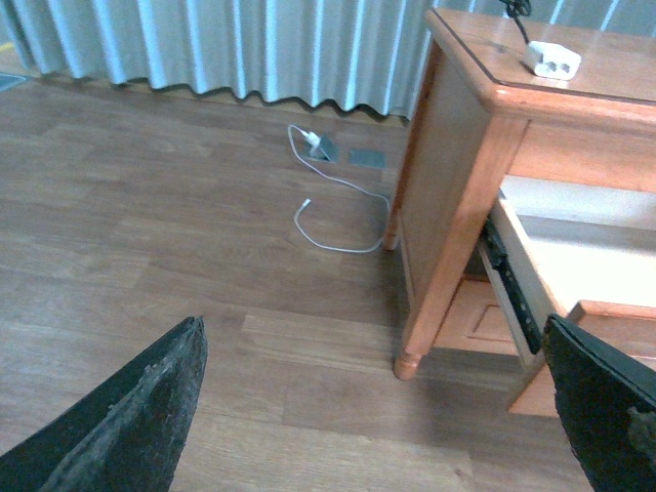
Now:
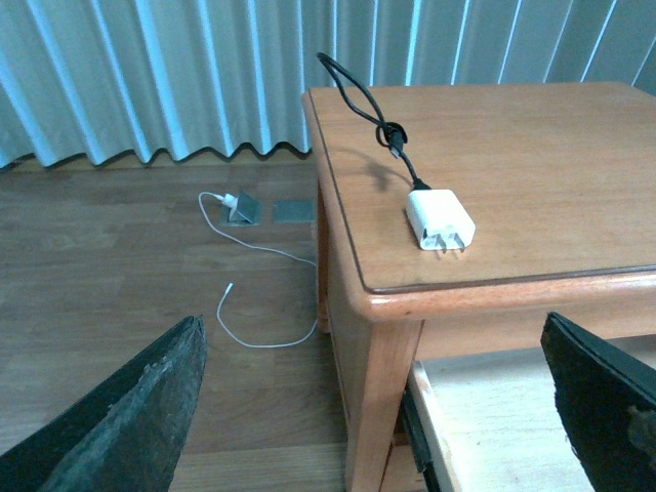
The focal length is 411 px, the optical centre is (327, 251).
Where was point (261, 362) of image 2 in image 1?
[330, 260]
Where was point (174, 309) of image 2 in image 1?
[258, 209]
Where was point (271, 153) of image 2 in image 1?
[351, 111]
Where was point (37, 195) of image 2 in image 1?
[145, 109]
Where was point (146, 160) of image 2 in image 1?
[241, 96]
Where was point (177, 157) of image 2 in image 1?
[268, 99]
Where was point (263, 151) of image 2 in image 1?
[345, 107]
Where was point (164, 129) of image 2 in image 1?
[262, 72]
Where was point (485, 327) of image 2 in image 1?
[570, 147]
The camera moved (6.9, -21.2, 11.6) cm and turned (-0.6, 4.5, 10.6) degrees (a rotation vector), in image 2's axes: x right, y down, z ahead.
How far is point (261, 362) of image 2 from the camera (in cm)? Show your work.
Match in image 1: (330, 260)
Lens distortion: small
Corrected for the turn = (330, 260) rotated by (0.6, -4.5, -10.6) degrees = (299, 258)
Shift in y = 258 − 362 = -104 px
Pixels from centre = 258 − 251 = 7 px
Depth = (focal length × move down − pixels from centre × move ahead) / shift = (411 × (-21.2) − 7 × 11.6) / (-104) = (-8713.2 − 81.2) / (-104) = -8794.4 / (-104) = 84.6 cm
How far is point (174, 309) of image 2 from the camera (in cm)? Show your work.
Match in image 1: (258, 209)
Lens distortion: small
Corrected for the turn = (258, 209) rotated by (0.6, -4.5, -10.6) degrees = (217, 221)
Shift in y = 221 − 309 = -88 px
Pixels from centre = 221 − 251 = -30 px
Depth = (focal length × move down − pixels from centre × move ahead) / shift = (411 × (-21.2) − (-30) × 11.6) / (-88) = (-8713.2 − (-348)) / (-88) = -8365.2 / (-88) = 95.1 cm
